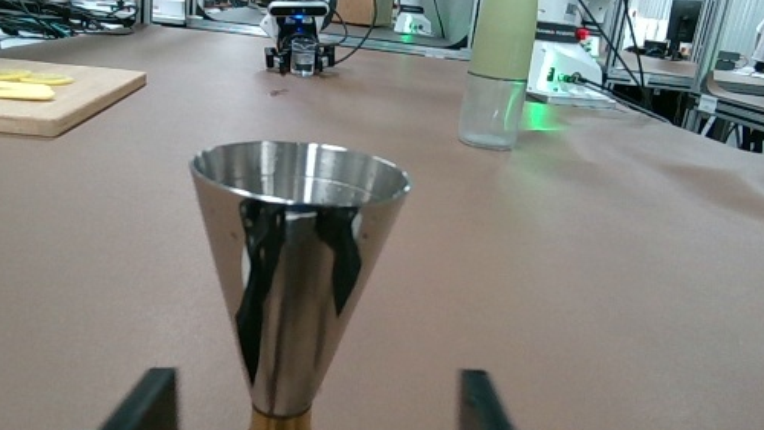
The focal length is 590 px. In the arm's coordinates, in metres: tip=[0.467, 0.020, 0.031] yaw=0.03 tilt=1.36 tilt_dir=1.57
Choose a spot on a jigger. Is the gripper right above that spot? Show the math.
Jigger: pixel (298, 283)
Where the gripper would land: (319, 389)
Gap right in the image: about -0.006 m
Gap up in the image: about -0.036 m (measured parallel to the ground, though from here the point appears above the landing spot)
Image right, in the arm's axes = (cos(yaw), sin(yaw)) = (cos(0.03), sin(0.03)) = (1.000, 0.030)
Image up, in the arm's axes = (-sin(yaw), cos(yaw)) = (-0.030, 1.000)
Move = gap right * image right + gap up * image up = -0.006 * (1.000, 0.030) + (-0.036) * (-0.030, 1.000) = (-0.005, -0.036) m
Goal = tip + move = (0.467, 0.020) + (-0.005, -0.036) = (0.462, -0.016) m
Distance to move = sqrt((-0.005)^2 + (-0.036)^2) = 0.036 m
Lined up (within 0.02 m)? 0.036 >= 0.02, so no
